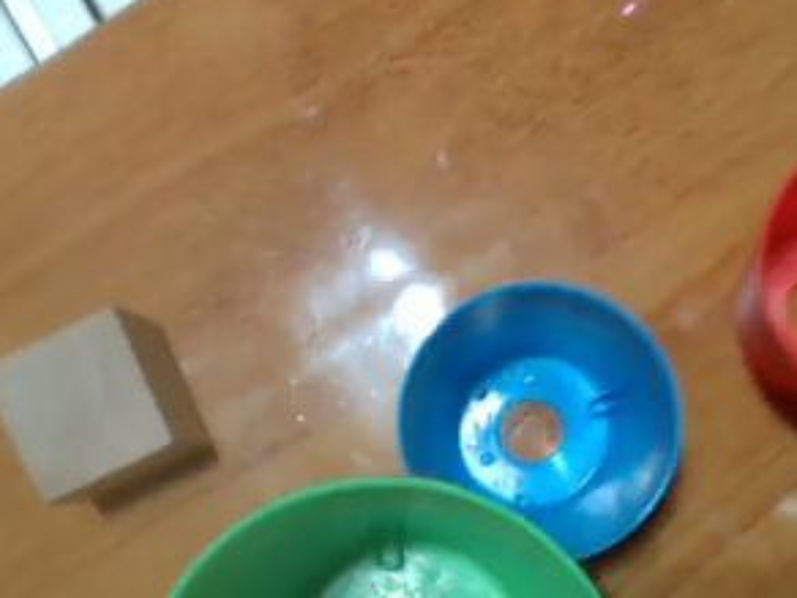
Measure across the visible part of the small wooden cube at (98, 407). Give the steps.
Physical size ≈ 6.0 cm
Endpoints: (13, 447), (179, 370)
Apparent size = √((179 - 13)² + (447 - 370)²) = 183 px
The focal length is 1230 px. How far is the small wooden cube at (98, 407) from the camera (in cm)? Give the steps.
Distance from the camera = focal length × physical size / apparent size = 1230 × 6.0 / 183 = 40.3 cm
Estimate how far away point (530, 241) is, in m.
0.43
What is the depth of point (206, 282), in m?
0.44
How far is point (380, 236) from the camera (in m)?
0.43
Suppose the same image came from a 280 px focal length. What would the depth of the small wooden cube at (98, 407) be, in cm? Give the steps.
Distance from the camera = focal length × physical size / apparent size = 280 × 6.0 / 183 = 9.2 cm
